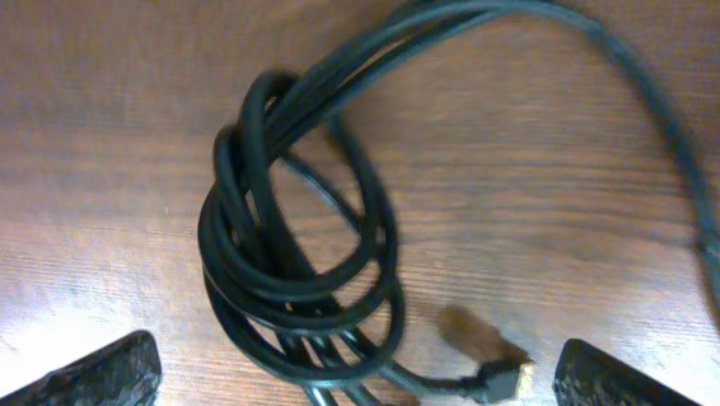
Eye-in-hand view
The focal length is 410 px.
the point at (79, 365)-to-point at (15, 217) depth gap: 8.9 centimeters
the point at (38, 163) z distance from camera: 16.0 centimeters
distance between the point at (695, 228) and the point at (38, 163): 25.7 centimeters
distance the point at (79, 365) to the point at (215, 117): 10.3 centimeters
